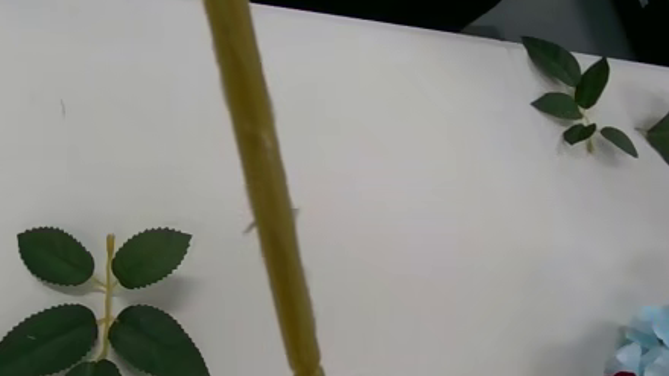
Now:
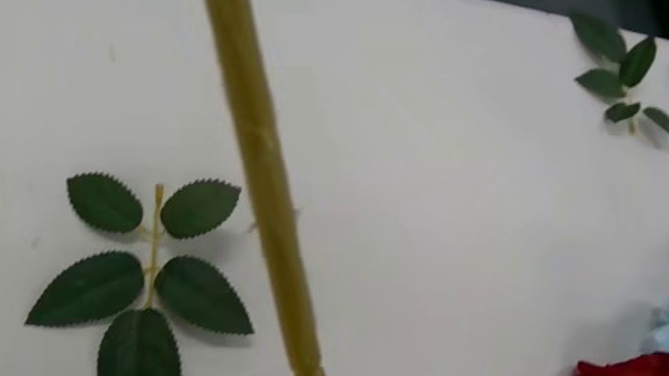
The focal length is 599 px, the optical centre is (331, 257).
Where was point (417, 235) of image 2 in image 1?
[376, 268]
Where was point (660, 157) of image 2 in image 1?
[619, 175]
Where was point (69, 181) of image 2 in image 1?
[19, 237]
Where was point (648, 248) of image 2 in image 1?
[611, 267]
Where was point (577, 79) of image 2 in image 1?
[533, 104]
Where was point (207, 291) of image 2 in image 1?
[161, 339]
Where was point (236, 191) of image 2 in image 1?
[187, 236]
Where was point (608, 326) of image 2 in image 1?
[574, 347]
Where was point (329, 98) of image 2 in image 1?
[283, 137]
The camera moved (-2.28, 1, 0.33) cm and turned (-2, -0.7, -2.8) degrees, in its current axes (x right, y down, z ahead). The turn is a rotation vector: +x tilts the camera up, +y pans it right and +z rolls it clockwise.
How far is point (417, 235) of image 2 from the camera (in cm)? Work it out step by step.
Same point in image 1: (376, 268)
Lens distortion: small
Without the rotation = (376, 268) rotated by (2, 0.7, 2.8) degrees = (383, 249)
Parallax in x = 383 - 417 = -34 px
Pixels from centre = 383 - 331 = 52 px
Depth = (focal length · move right - pixels from centre · move ahead) / parallax = (599 · (-2.28) - 52 · 0.33) / (-34) = (-1365.72 - 17.16) / (-34) = -1382.88 / (-34) = 40.7 cm
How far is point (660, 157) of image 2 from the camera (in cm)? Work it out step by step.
Same point in image 1: (619, 175)
Lens distortion: small
Without the rotation = (619, 175) rotated by (2, 0.7, 2.8) degrees = (634, 168)
Parallax in x = 634 - 660 = -26 px
Pixels from centre = 634 - 331 = 303 px
Depth = (focal length · move right - pixels from centre · move ahead) / parallax = (599 · (-2.28) - 303 · 0.33) / (-26) = (-1365.72 - 99.99) / (-26) = -1465.71 / (-26) = 56.4 cm
